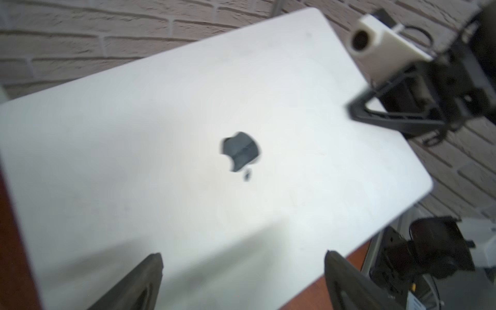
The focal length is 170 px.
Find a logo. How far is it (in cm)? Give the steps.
Pixel: (240, 151)
Edge pixels: (232, 136), (247, 164)
Size in pixels = sqrt((247 - 232)**2 + (164 - 136)**2) = 32 px
Physical size ~ 2.6 cm
Depth = focal length * physical size / size in pixels = 170 * 2.6 / 32 = 13.8 cm
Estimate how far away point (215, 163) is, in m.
0.147
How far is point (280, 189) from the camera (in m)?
0.148
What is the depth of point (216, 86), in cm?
16.6
